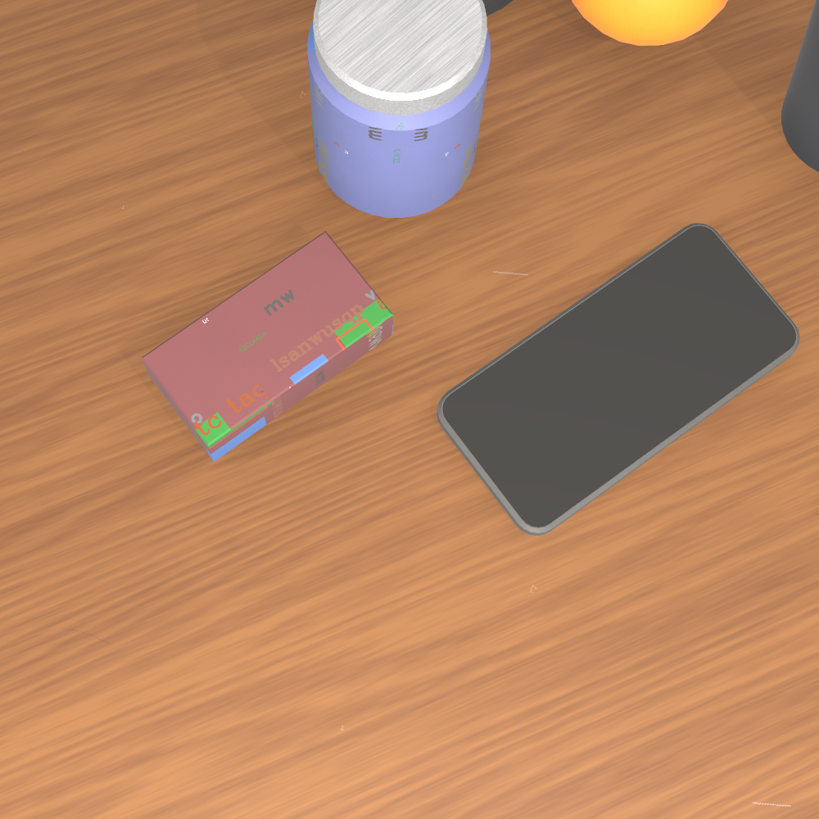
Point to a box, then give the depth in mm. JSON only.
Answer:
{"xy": [269, 345], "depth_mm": 604}

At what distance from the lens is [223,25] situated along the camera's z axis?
675 millimetres

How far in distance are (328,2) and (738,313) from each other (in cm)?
21.5

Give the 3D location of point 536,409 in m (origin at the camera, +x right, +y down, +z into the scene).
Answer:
(0.052, 0.000, 0.618)

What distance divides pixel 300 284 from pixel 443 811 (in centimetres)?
21.6

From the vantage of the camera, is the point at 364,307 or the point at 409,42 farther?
the point at 364,307

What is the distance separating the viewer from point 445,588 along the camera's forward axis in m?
0.604

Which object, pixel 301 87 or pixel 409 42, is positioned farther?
pixel 301 87

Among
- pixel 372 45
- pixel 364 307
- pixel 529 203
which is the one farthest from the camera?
pixel 529 203

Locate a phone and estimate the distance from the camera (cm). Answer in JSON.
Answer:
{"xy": [617, 377], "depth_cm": 62.3}

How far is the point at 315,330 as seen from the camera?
0.607m

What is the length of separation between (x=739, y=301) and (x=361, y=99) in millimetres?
189

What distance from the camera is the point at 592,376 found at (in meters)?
0.623

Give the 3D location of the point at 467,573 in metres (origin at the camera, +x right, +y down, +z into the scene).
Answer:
(0.023, 0.066, 0.606)

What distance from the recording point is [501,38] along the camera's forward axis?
67.7 centimetres

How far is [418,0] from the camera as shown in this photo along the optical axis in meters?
0.561

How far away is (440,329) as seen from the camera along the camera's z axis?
63.6cm

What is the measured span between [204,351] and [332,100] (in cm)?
11.3

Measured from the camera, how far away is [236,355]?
60.3 cm
